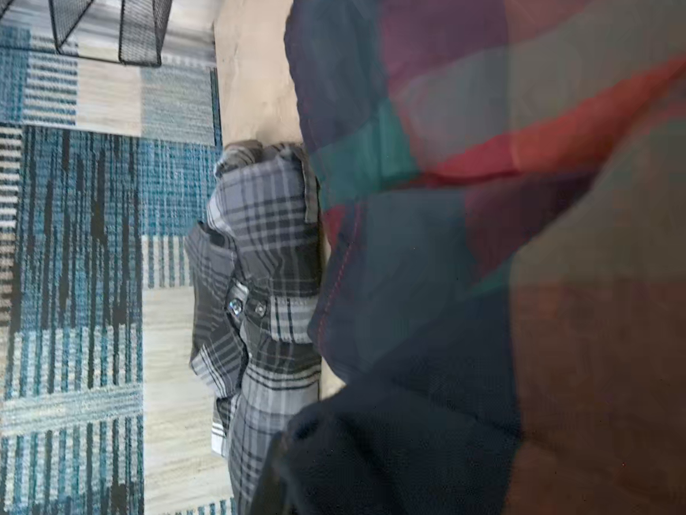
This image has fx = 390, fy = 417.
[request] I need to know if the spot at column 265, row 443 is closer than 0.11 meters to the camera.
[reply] No.
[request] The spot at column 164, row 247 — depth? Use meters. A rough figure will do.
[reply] 0.51 meters.
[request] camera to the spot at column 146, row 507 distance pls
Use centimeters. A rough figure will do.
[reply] 45 centimeters.
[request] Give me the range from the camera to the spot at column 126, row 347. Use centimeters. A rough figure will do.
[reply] 46 centimeters.
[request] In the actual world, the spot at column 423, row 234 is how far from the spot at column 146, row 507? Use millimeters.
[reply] 484 millimeters.
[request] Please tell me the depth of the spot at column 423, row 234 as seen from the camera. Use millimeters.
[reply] 152 millimeters.
